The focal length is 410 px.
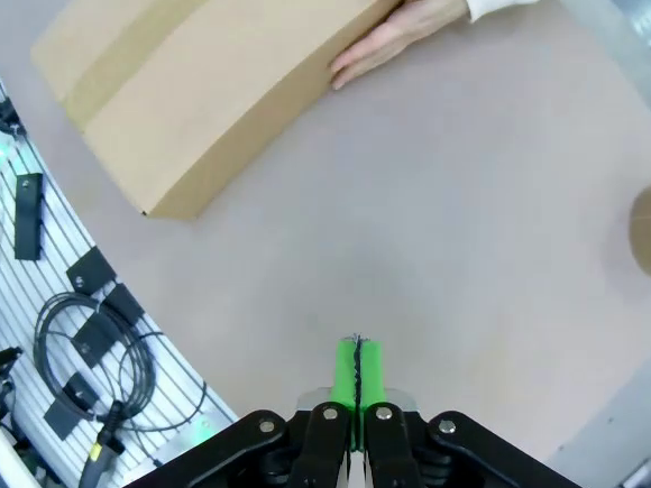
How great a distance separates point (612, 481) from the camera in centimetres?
124.8

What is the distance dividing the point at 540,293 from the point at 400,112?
0.773 feet

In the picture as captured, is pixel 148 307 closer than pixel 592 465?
Yes

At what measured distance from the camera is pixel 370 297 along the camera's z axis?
39.5 centimetres

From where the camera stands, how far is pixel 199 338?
41.0 centimetres

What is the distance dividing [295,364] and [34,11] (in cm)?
62.2

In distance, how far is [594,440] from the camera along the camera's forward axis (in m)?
1.254

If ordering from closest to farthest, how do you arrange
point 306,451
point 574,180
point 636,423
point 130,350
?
point 306,451 < point 574,180 < point 130,350 < point 636,423

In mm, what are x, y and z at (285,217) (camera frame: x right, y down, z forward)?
(-39, -27, 399)

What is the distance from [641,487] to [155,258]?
2179mm

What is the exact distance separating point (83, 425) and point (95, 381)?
101mm

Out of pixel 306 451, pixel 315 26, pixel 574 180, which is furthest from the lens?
pixel 574 180

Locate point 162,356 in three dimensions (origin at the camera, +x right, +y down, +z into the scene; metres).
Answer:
(-0.249, 0.169, 0.569)

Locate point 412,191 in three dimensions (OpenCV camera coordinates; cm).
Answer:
(8.5, -5.2, 38.9)

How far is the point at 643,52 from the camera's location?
3.840 ft

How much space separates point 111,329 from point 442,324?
0.479 m

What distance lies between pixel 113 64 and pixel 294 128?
187 mm

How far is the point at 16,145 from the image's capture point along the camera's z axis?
22.80 inches

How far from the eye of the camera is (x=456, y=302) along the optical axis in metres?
0.388

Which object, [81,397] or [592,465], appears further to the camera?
[592,465]

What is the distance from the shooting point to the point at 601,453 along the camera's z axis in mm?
1252

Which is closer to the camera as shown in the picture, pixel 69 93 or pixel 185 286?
pixel 69 93

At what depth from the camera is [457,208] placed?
38.6cm
